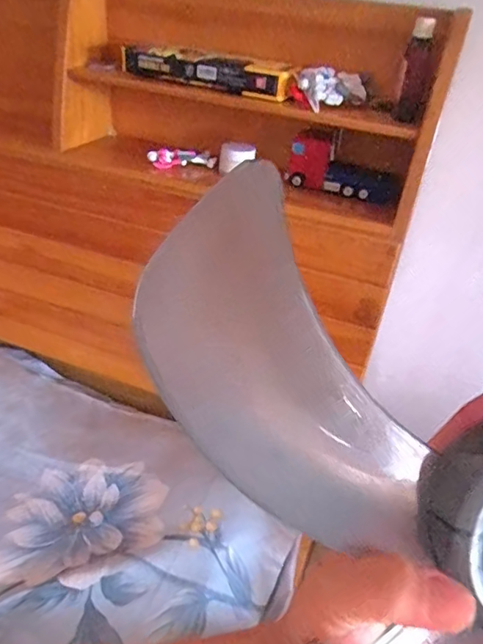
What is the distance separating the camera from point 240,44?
830 mm

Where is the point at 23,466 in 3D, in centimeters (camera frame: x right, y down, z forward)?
(-31.3, 20.7, 72.2)

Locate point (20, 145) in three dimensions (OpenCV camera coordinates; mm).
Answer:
(-345, -276, 787)

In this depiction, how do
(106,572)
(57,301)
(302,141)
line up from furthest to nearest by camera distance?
(57,301), (302,141), (106,572)

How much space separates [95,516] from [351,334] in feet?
1.393

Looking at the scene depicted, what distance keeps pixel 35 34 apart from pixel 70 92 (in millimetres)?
323

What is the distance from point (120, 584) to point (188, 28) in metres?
0.835

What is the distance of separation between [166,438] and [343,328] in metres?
0.326

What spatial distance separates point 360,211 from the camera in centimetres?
71.2

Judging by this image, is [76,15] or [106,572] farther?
[76,15]

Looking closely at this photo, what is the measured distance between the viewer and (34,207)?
2.609 ft

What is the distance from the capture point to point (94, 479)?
2.343ft

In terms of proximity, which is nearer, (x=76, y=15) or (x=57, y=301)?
(x=76, y=15)

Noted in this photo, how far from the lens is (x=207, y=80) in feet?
2.313

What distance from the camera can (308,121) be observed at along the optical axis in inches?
26.40

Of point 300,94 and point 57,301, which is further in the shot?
point 57,301

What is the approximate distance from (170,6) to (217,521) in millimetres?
789

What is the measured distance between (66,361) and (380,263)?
598 mm

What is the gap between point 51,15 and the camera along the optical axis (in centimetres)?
93.2

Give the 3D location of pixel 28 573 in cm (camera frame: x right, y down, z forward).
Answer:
(-25.5, 30.1, 60.2)

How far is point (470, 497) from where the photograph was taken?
185mm

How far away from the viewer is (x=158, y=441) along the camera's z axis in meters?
0.779

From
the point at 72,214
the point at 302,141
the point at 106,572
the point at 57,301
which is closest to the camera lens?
the point at 106,572
